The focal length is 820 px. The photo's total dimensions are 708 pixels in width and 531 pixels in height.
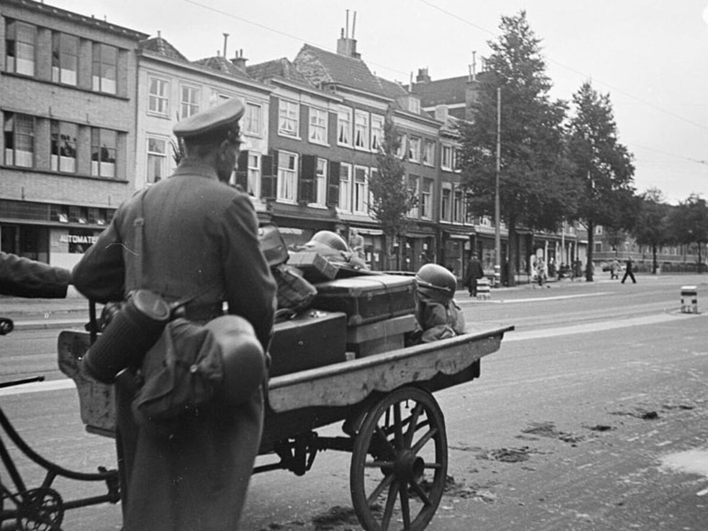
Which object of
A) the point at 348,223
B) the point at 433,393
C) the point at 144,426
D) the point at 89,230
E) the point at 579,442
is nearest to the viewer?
the point at 144,426

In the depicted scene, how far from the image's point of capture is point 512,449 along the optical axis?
6585 millimetres

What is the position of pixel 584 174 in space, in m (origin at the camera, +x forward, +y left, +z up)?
(57.99, -16.04, 6.33)

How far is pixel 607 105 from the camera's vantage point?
197 feet

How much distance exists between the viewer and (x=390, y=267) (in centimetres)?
4567

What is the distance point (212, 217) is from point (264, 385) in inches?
27.3

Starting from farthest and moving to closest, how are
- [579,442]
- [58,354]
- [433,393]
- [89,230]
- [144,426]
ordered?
[89,230] → [433,393] → [579,442] → [58,354] → [144,426]

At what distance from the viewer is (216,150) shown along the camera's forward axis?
286cm

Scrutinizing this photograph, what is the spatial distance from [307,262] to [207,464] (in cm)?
172

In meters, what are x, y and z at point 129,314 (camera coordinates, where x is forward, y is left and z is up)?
(2.56, 0.70, -0.15)

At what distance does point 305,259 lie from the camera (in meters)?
4.25

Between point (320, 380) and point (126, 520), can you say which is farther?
point (320, 380)

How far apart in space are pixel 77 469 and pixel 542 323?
15.5 metres

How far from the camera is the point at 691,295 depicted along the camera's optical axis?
923 inches

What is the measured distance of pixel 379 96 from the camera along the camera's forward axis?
46.3 metres

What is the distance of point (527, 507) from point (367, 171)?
1620 inches

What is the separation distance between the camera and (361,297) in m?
4.26

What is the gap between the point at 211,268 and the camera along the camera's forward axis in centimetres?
269

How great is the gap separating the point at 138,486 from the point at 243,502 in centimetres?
35

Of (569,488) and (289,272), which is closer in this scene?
(289,272)

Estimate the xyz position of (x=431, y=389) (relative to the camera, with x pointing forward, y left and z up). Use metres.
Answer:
(4.67, -0.44, -0.70)

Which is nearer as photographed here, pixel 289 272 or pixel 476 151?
pixel 289 272

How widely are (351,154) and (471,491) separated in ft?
131
